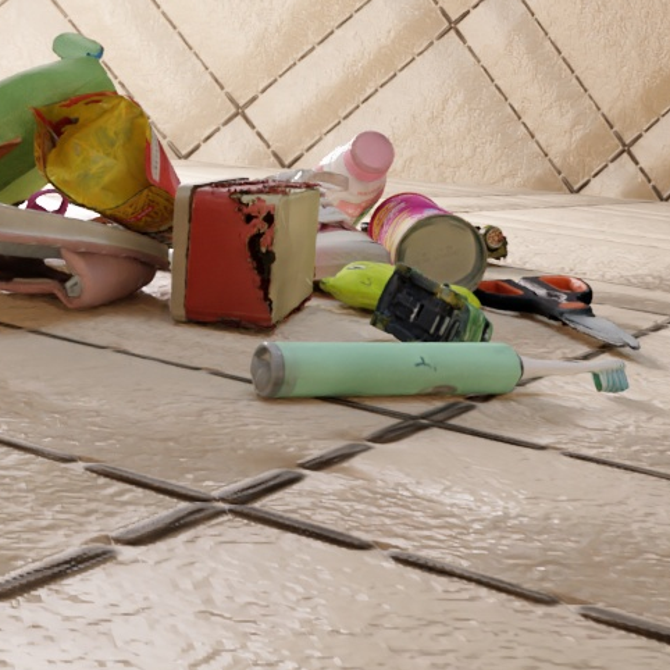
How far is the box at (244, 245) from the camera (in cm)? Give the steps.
Opposite edges: (247, 178), (247, 329)
Real size parallel to the image plane ~ 9.7 cm
Size in pixels = 329 - 178 = 151 px
Focal length ~ 1280 px
Depth = focal length * real size / size in pixels = 1280 * 9.7 / 151 = 82.2 cm
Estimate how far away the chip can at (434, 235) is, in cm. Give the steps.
Opposite edges: (372, 213), (486, 263)
Real size parallel to the image plane ~ 10.3 cm
Size in pixels = sqrt((486 - 372)**2 + (263 - 213)**2) = 124 px
Depth = focal length * real size / size in pixels = 1280 * 10.3 / 124 = 106.3 cm
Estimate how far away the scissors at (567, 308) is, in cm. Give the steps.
Opposite edges: (475, 291), (639, 343)
Real size parallel to the image plane ~ 12.1 cm
Size in pixels = sqrt((639 - 475)**2 + (343 - 291)**2) = 172 px
Depth = focal length * real size / size in pixels = 1280 * 12.1 / 172 = 90.0 cm
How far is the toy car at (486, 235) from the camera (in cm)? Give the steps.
Opposite edges: (370, 223), (508, 250)
Real size parallel to the image plane ~ 13.9 cm
Size in pixels = sqrt((508 - 370)**2 + (250 - 223)**2) = 141 px
Depth = focal length * real size / size in pixels = 1280 * 13.9 / 141 = 126.2 cm
